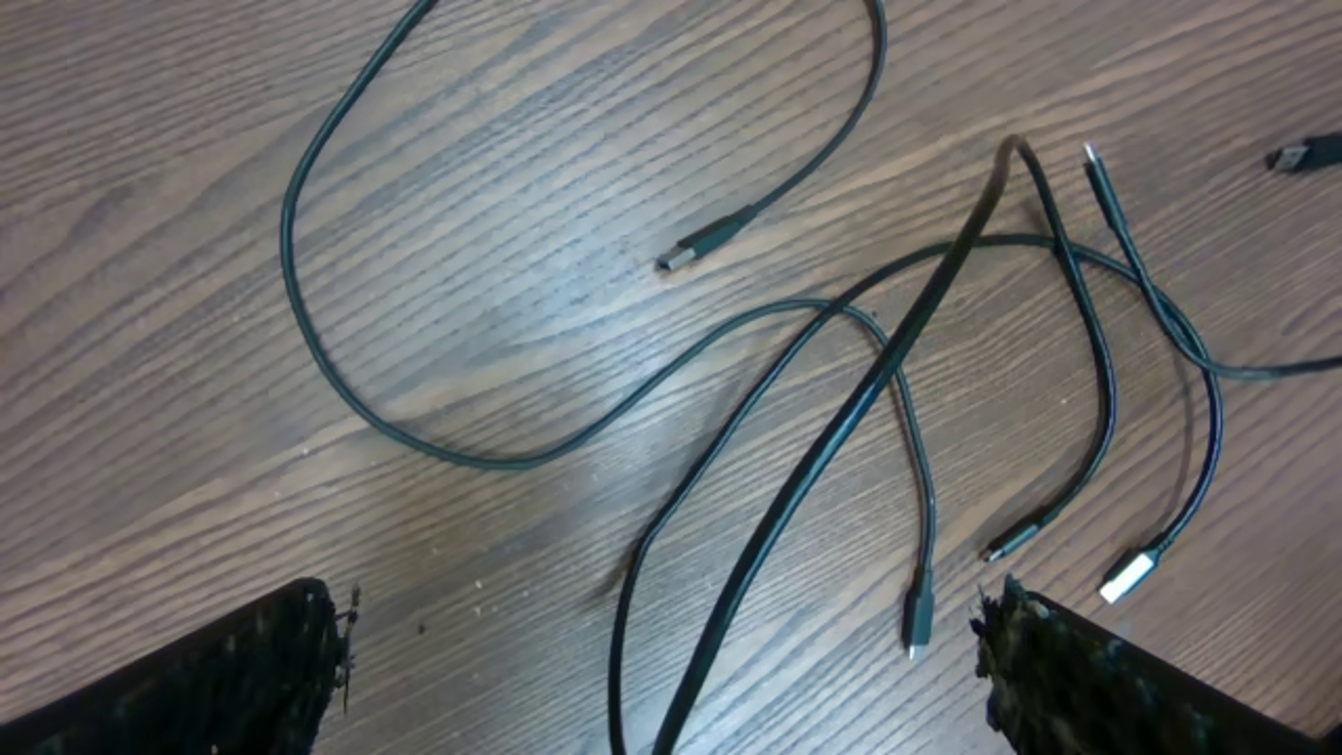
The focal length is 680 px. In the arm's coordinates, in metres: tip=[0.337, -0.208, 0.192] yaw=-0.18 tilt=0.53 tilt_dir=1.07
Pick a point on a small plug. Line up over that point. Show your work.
Small plug: pixel (919, 605)
Spot straight below the gripper: (585, 479)
Offset right in the picture ≈ 0.152 m
Offset up in the picture ≈ -0.059 m
Picture right, in the arm's axes = (cos(yaw), sin(yaw)) = (cos(-0.18), sin(-0.18)) = (0.984, -0.179)
Picture up, in the arm's axes = (-sin(yaw), cos(yaw)) = (0.179, 0.984)
Move = offset right * picture right + offset up * picture up = 0.152 * (0.984, -0.179) + (-0.059) * (0.179, 0.984) = (0.139, -0.085) m
Goal = tip + move = (0.337, -0.208) + (0.139, -0.085) = (0.476, -0.293) m
Distance to move = sqrt(0.139^2 + (-0.085)^2) = 0.163 m
Lined up to begin with (within 0.02 m)? 0.163 >= 0.02, so no
